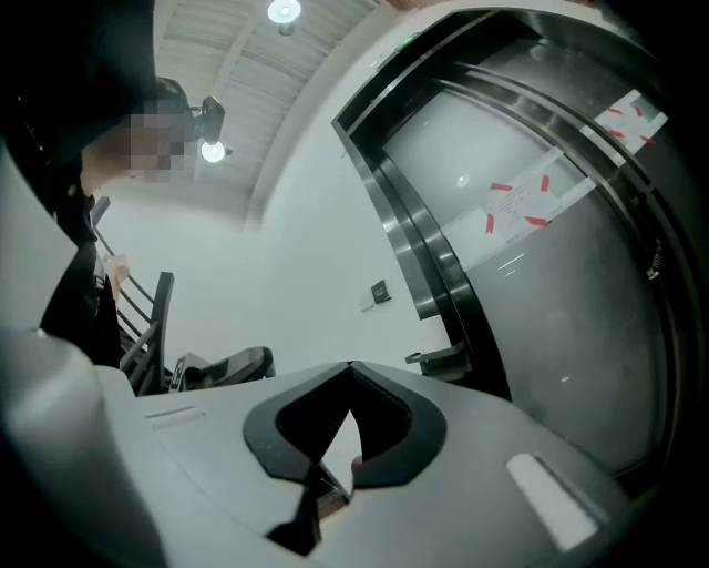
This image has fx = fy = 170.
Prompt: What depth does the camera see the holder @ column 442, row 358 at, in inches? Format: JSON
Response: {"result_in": 18.4}

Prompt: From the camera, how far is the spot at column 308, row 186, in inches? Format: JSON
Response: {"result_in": 68.7}

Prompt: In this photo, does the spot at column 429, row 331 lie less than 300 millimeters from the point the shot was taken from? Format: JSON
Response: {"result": false}

